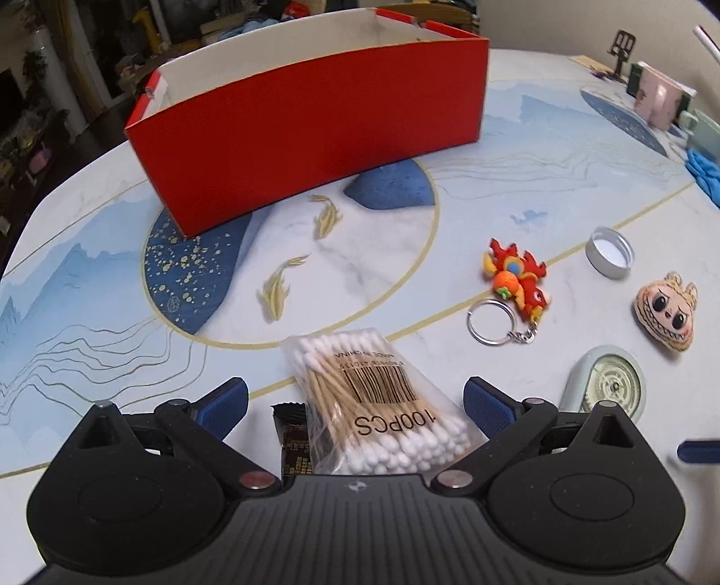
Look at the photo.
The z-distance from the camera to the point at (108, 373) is 183 millimeters.
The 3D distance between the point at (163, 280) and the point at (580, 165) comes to 391 millimeters.
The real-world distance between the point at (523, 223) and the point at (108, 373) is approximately 316 millimeters.
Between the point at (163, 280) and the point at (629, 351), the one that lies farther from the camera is the point at (163, 280).
